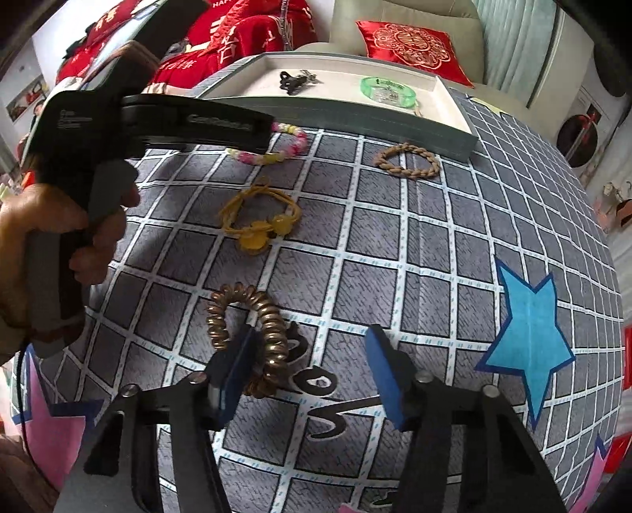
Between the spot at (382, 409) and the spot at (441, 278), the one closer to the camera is the spot at (382, 409).
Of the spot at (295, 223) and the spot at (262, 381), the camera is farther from the spot at (295, 223).
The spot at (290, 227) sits fifteen centimetres from the camera.
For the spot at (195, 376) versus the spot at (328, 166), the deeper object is the spot at (328, 166).
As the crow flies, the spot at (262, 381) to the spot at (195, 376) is four centimetres.
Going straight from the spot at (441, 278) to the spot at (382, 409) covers nine centimetres.
